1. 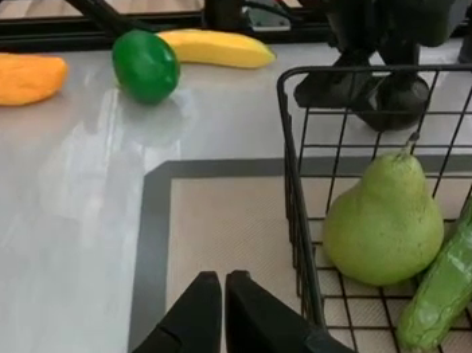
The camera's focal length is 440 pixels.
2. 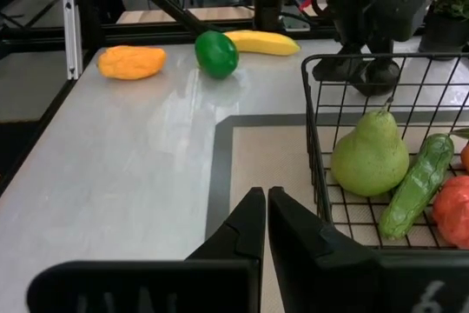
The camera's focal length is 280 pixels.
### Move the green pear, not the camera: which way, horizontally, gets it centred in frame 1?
left

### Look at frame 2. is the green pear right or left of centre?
right

